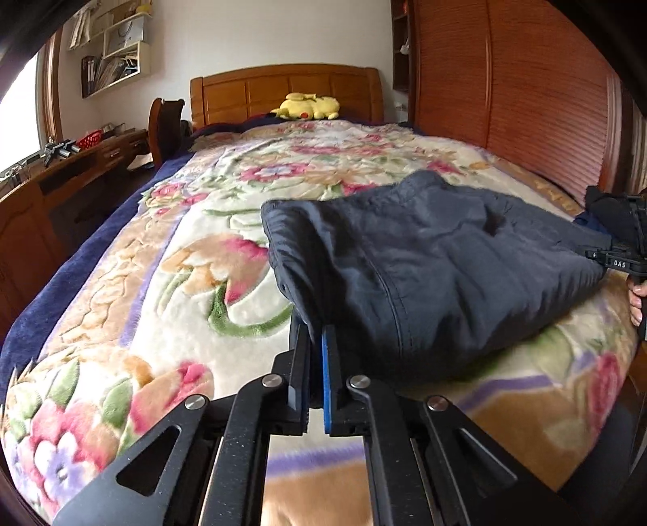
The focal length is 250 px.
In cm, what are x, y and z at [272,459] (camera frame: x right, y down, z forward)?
(-2.7, 11.3, 12.1)

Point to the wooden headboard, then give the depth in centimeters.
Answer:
[282, 87], 138.9 centimeters

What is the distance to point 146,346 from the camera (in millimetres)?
198

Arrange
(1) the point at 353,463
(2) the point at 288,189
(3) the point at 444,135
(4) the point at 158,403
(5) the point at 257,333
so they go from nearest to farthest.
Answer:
(1) the point at 353,463, (4) the point at 158,403, (5) the point at 257,333, (2) the point at 288,189, (3) the point at 444,135

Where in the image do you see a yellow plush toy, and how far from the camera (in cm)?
[305,105], 137.3 cm

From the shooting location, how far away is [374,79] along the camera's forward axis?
1497mm

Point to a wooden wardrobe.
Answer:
(525, 89)

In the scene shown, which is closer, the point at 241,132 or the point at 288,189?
the point at 288,189

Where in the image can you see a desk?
[60,170]

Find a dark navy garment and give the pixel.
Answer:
(425, 259)

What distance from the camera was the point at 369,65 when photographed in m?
1.440

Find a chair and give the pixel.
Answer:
(163, 125)

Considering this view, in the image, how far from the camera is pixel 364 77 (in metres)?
1.474

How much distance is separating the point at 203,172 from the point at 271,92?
1.156 metres

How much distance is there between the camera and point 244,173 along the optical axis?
0.652 meters

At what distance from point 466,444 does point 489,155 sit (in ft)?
3.563

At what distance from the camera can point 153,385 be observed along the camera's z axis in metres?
0.164

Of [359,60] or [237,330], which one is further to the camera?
[359,60]

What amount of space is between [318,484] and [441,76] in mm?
1841

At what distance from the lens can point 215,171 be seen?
704 millimetres

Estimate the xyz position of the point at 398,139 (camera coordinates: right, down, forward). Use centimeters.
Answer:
(41.3, -69.0, 110.3)

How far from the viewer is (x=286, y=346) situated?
20.8 centimetres

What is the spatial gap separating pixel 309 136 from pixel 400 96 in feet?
3.845
